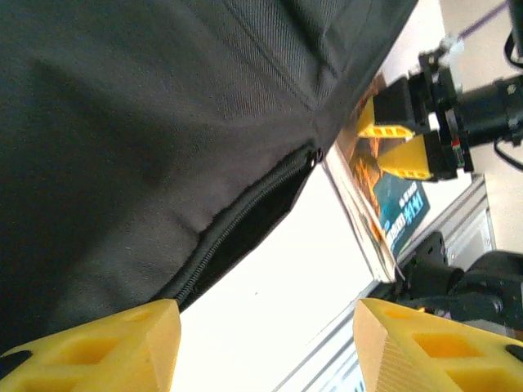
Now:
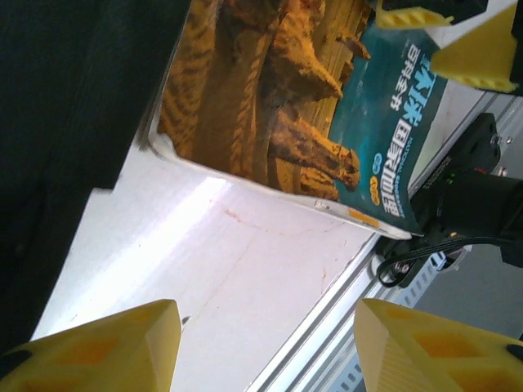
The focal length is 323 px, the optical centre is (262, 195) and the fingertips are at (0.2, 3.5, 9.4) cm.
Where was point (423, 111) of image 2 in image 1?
[413, 220]
